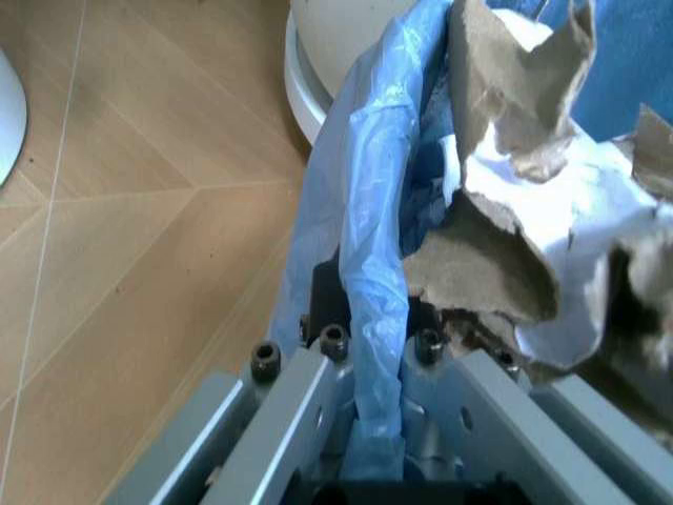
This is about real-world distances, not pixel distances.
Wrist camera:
distance from the spot at (76,411) to the spot at (232,286) is roughly 208 millimetres
The z-distance from the camera to the spot at (32,290) is 434 millimetres.
Comparing how far the spot at (232,286) and the spot at (123,431) are from the camera, the nearer is the spot at (123,431).
From where the picture was taken, the spot at (24,327) is about 418 millimetres away.
In this image, the depth of the spot at (142,339) is roughly 433 millimetres.
In the depth comparison of the spot at (194,84) and the spot at (76,411), the closer one is the spot at (76,411).
The spot at (24,327) and the spot at (32,290) sit about 37 millimetres from each other.
